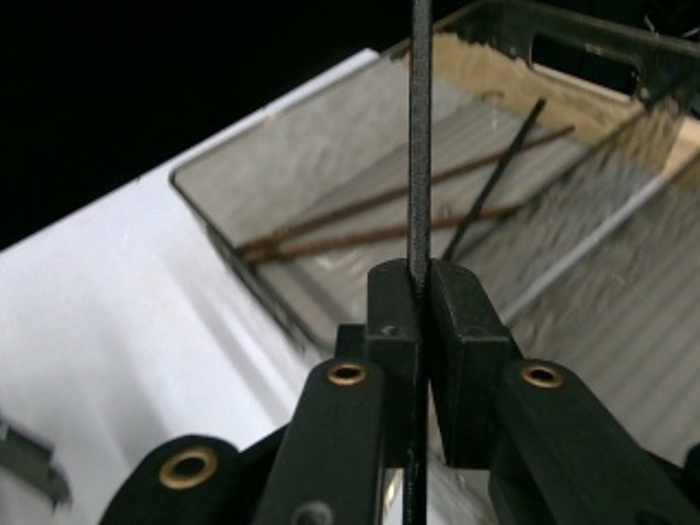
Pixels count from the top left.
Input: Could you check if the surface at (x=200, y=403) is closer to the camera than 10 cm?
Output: No.
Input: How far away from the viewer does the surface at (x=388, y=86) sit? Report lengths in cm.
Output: Approximately 31.6 cm.
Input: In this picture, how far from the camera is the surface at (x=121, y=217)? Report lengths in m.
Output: Approximately 0.369 m.
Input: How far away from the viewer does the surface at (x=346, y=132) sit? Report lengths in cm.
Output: Somewhere near 31.8 cm.
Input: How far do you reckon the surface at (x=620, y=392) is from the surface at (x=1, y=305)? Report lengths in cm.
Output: My estimate is 38.2 cm.
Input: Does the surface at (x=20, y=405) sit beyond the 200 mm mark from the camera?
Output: Yes.
